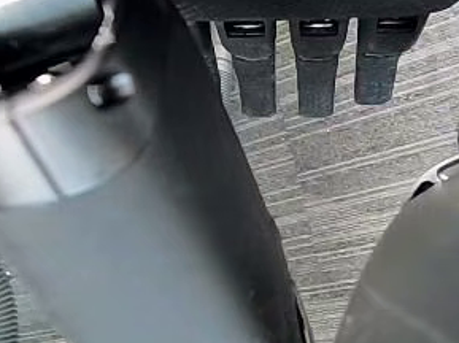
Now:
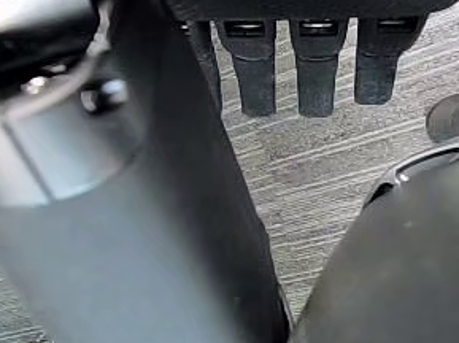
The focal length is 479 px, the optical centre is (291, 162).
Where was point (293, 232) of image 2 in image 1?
[320, 243]
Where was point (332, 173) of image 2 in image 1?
[362, 186]
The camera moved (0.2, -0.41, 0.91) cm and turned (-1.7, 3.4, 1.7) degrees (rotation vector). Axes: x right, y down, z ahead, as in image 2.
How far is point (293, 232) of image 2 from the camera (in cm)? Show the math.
In image 1: (320, 243)
Lens distortion: small
Corrected for the turn = (320, 243) rotated by (1.7, -3.4, -1.7) degrees = (294, 228)
Parallax in y = 228 - 232 = -4 px, too small to triangulate
Depth by eye ≈ 70.9 cm
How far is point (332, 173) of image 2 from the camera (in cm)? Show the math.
In image 1: (362, 186)
Lens distortion: small
Corrected for the turn = (362, 186) rotated by (1.7, -3.4, -1.7) degrees = (334, 170)
Parallax in y = 170 - 173 = -3 px, too small to triangulate
Depth by eye ≈ 68.1 cm
